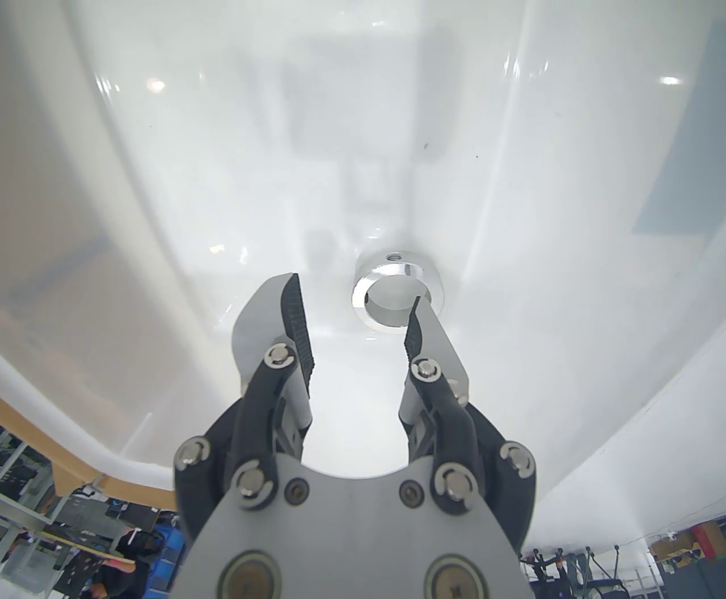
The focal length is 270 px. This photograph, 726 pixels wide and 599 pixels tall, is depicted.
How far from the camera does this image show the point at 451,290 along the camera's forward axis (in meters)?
0.158

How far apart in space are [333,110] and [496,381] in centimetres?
20.6

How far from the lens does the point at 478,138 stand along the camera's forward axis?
0.364 feet

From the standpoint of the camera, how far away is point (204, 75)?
0.104 m

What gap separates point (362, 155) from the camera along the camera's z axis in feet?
0.390

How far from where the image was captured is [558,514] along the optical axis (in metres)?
2.312

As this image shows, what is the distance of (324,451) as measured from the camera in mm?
309

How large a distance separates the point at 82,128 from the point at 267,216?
0.319 ft

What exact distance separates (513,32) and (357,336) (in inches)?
6.50

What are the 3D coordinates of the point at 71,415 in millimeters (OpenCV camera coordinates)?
(-124, 49, 110)

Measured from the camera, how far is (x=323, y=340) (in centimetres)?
19.4

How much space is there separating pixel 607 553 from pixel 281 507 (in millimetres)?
4963

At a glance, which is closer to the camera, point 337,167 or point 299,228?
point 337,167

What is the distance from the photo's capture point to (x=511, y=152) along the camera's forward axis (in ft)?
0.369

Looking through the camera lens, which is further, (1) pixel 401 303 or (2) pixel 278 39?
(1) pixel 401 303

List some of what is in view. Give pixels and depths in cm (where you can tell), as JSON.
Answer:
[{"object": "clear tray", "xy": [171, 169]}, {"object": "metal collar", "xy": [398, 290], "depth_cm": 15.4}]

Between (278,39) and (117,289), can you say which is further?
(117,289)

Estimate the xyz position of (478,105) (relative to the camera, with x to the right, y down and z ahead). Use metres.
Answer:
(0.050, -0.079, 0.104)
